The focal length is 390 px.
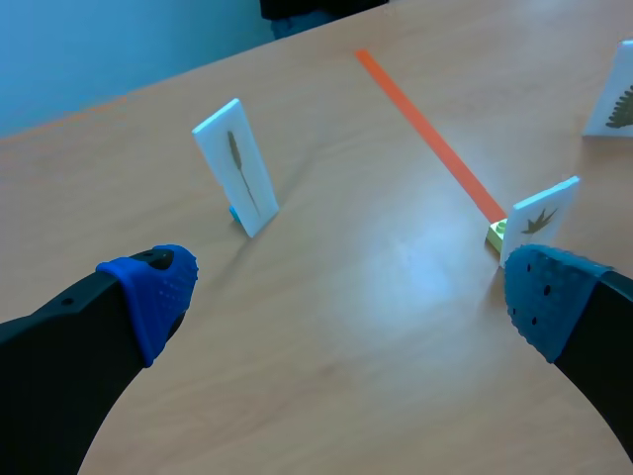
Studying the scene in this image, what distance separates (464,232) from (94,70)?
87.5cm

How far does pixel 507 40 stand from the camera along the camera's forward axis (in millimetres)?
535

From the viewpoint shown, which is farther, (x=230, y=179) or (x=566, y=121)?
(x=566, y=121)

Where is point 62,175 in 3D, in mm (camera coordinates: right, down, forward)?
(-342, -93, 513)

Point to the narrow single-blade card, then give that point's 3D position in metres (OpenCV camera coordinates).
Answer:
(237,164), at (-0.073, -0.071, 0.346)

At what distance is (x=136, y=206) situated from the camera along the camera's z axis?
46.5 cm

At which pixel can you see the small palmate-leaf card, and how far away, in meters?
(543, 215), 0.312 meters

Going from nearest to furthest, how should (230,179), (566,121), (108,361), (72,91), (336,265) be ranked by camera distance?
(108,361) < (230,179) < (336,265) < (566,121) < (72,91)

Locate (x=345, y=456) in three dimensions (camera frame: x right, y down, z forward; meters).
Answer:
(0.020, 0.164, 0.300)

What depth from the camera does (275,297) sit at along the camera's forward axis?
37.8 centimetres

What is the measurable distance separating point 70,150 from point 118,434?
0.400 meters

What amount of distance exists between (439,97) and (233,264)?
0.331 metres

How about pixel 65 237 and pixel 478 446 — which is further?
pixel 65 237

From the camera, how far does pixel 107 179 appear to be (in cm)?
49.7

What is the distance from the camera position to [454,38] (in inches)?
21.80

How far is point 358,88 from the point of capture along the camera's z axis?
52.3 cm

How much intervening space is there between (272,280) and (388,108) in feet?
0.888

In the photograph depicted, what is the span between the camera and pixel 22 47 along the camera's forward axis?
0.763 meters

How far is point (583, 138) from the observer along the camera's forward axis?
429 mm
